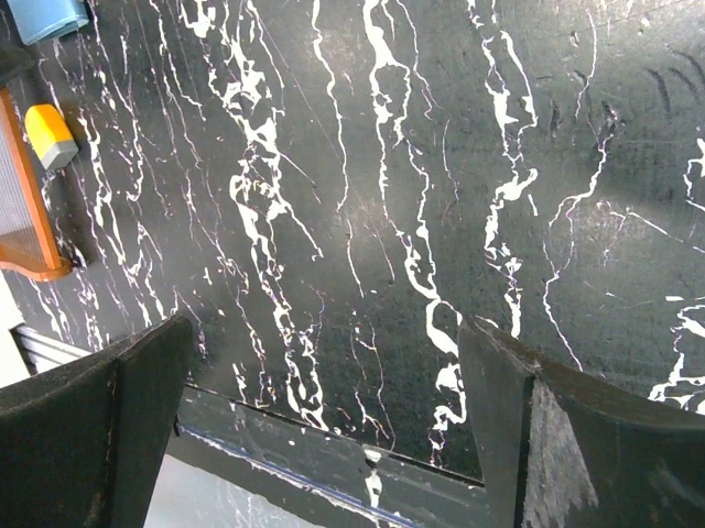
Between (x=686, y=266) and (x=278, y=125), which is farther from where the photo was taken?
(x=278, y=125)

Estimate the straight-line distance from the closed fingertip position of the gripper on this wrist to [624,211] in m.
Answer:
0.15

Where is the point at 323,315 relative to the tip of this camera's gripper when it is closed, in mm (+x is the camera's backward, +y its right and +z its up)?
(-196, -12, -18)

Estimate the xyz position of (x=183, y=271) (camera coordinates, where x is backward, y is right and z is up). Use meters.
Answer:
(-0.427, -0.152, -0.006)

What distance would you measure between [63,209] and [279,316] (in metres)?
0.31

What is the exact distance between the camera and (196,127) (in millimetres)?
348

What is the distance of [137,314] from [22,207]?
0.628 feet

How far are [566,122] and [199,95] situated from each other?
0.797 feet

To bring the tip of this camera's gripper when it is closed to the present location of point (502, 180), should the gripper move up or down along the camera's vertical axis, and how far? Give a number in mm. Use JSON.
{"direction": "up", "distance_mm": 60}

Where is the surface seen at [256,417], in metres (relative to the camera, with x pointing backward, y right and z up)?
(-0.455, -0.093, -0.147)

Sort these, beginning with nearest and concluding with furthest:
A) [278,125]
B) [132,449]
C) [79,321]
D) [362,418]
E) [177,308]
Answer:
1. [132,449]
2. [278,125]
3. [362,418]
4. [177,308]
5. [79,321]

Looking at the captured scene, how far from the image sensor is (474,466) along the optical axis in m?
0.32

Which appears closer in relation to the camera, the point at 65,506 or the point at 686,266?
the point at 65,506

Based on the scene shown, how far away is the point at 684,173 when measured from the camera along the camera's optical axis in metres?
0.19

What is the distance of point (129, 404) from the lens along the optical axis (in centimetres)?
10.3

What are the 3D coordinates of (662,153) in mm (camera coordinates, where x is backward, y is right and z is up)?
(-196, 127, 45)

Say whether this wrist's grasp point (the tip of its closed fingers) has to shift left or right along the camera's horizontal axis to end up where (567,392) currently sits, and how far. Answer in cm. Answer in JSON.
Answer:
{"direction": "right", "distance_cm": 4.7}

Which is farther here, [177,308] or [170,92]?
[177,308]

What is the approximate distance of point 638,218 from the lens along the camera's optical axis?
0.688ft

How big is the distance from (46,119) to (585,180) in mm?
457

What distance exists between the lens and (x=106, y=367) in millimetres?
96

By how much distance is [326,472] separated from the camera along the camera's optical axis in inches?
16.59

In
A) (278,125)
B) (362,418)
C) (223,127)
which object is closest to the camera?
(278,125)

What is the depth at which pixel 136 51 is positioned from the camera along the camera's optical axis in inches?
14.01

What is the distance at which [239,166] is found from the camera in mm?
338

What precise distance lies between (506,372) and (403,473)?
29.1 cm

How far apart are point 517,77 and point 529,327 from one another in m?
0.13
